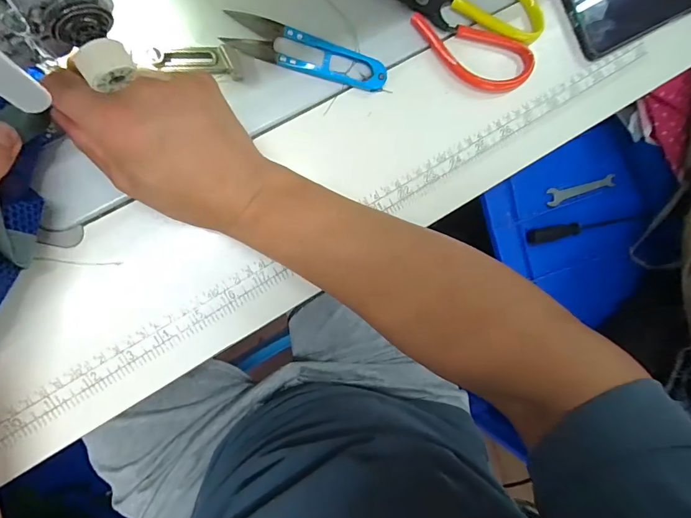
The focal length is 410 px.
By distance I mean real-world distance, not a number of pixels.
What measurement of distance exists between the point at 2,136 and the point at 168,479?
1.161 feet

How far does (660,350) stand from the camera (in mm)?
661

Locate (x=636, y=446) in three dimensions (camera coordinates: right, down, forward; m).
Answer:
(0.141, 0.092, 0.200)

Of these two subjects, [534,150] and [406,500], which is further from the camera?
[534,150]

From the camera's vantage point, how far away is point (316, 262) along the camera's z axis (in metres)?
0.258

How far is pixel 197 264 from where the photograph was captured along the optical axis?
11.42 inches

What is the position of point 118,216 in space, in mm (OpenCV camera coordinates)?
(-153, -29, 279)

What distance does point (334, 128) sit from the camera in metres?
0.311

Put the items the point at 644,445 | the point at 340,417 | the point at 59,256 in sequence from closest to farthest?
1. the point at 644,445
2. the point at 59,256
3. the point at 340,417

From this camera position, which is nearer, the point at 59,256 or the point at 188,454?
the point at 59,256

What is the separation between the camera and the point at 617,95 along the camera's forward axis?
0.365 m

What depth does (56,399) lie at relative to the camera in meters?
0.270

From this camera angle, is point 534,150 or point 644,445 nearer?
point 644,445

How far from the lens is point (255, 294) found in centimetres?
29.9

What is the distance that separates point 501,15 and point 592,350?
0.909 feet

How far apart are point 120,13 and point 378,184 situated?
203 mm

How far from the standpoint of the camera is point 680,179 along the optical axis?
672 mm

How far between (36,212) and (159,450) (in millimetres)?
292

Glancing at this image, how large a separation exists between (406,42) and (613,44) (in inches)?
7.53

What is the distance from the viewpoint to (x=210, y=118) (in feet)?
0.768

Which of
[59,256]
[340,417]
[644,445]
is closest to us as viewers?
[644,445]

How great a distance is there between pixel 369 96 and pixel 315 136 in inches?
2.07

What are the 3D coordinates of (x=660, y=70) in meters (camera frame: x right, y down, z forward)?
(0.287, -0.172, 0.375)
